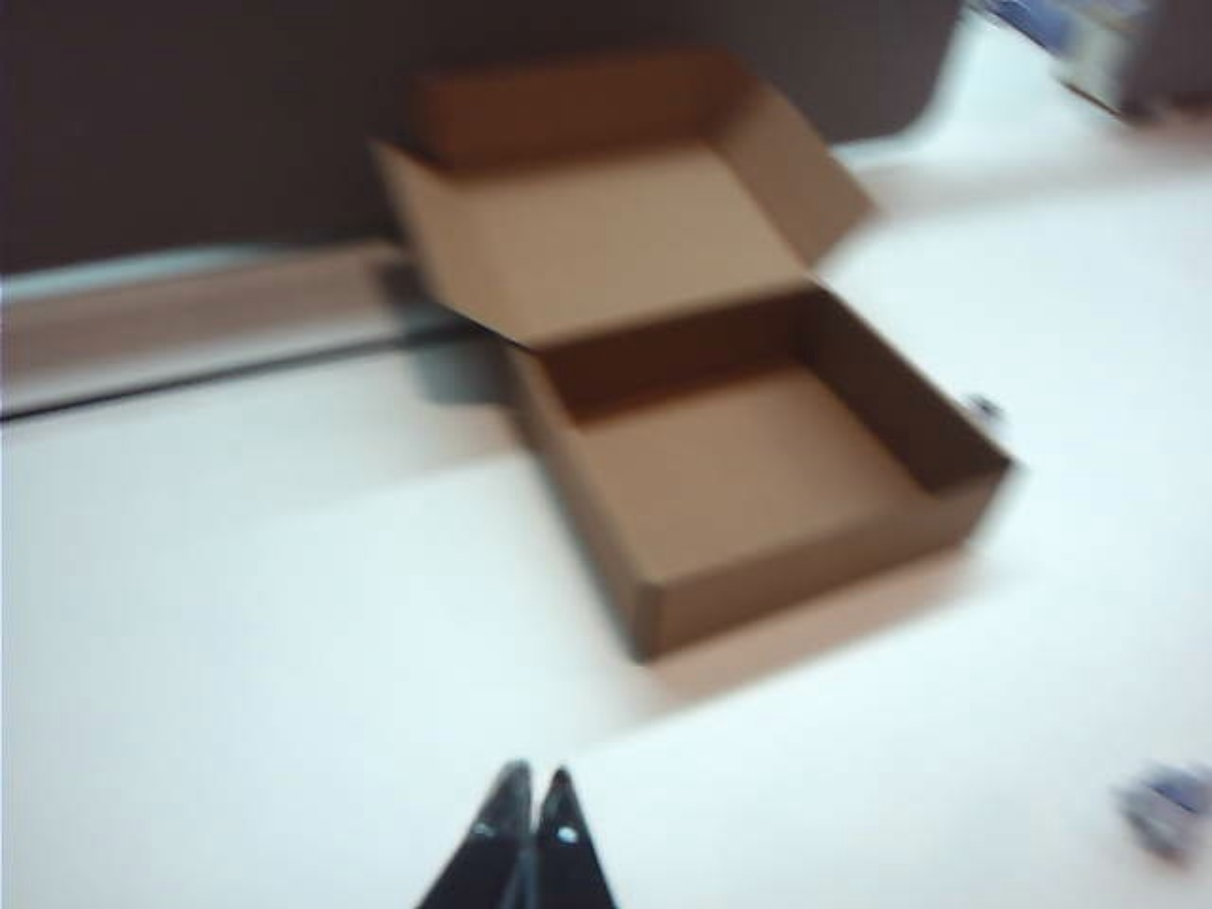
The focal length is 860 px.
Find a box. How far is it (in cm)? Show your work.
Location: (758, 476)
Edge pixels: (509, 412), (868, 216)
Apparent size = √((868 - 509)² + (412 - 216)²) = 409 px
Physical size ≈ 25.8 cm
Depth = focal length · physical size / apparent size = 860 · 25.8 / 409 = 54.2 cm
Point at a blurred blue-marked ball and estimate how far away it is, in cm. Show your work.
Location: (1165, 813)
Edge pixels: (1164, 767), (1164, 858)
Apparent size = 858 - 767 = 91 px
Physical size ≈ 3.9 cm
Depth = focal length · physical size / apparent size = 860 · 3.9 / 91 = 36.9 cm
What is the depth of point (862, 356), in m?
0.527
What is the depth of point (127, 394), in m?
0.534
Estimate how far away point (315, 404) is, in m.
0.535
